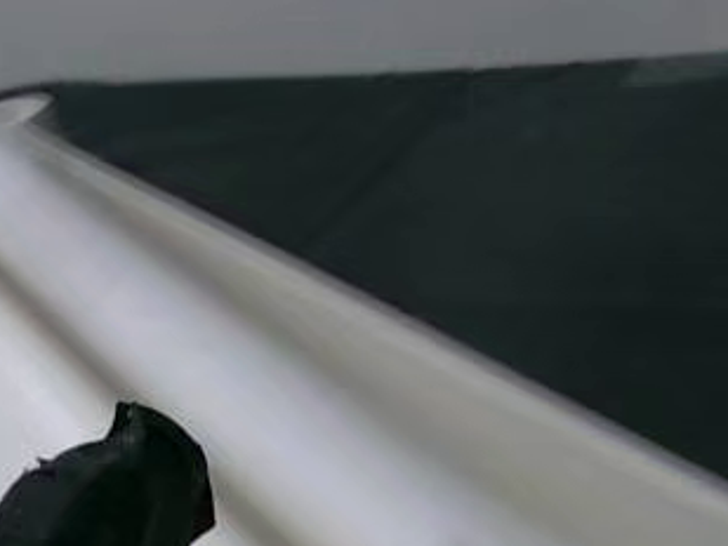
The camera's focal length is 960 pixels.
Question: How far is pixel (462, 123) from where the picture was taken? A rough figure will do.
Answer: 42 cm.

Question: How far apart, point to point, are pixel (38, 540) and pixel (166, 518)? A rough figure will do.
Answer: 2 cm.

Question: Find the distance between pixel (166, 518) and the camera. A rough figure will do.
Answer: 9 cm.

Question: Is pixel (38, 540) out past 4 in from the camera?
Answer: No.

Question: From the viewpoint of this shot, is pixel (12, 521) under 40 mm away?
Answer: No.

